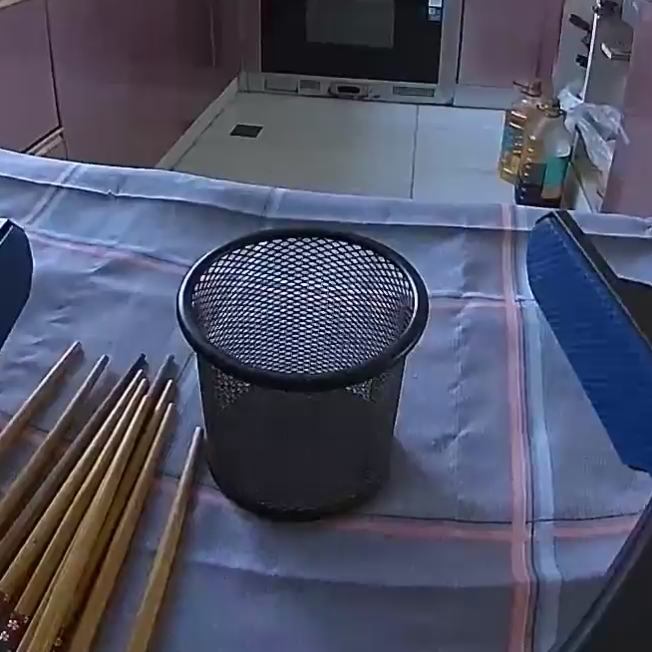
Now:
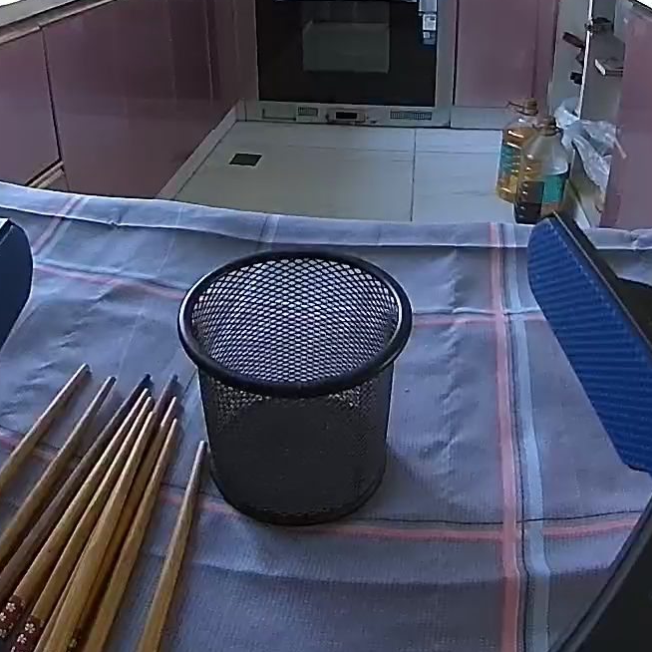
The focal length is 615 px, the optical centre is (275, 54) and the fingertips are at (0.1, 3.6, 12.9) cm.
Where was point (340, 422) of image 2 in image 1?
[346, 414]
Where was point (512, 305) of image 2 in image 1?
[524, 291]
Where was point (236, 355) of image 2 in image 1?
[238, 341]
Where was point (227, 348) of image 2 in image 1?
[228, 332]
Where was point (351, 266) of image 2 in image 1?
[362, 247]
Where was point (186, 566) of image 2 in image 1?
[180, 561]
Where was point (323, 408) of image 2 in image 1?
[329, 399]
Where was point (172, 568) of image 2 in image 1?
[164, 563]
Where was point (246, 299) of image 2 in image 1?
[250, 279]
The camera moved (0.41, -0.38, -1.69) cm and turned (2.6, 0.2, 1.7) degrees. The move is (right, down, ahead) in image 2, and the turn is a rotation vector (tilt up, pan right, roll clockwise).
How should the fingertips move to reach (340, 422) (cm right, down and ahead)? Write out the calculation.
Same point in image 1: (346, 414)
Lens distortion: too large to triangulate
Depth ≈ 18.8 cm
Right of the camera ≈ 2.3 cm
Down from the camera ≈ 13.0 cm
Offset = (right, down, depth) − fingertips = (2.3, 13.0, 18.8) − (0.1, 3.6, 12.9) = (2.2, 9.4, 5.9) cm
Is that point where the fingertips would close? no
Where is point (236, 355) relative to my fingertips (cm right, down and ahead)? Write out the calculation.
Same point in image 1: (238, 341)
Lens distortion: too large to triangulate
Depth ≈ 23.5 cm
Right of the camera ≈ -1.6 cm
Down from the camera ≈ 12.6 cm
Offset = (right, down, depth) − fingertips = (-1.6, 12.6, 23.5) − (0.1, 3.6, 12.9) = (-1.7, 9.0, 10.6) cm
Is that point where the fingertips would close? no
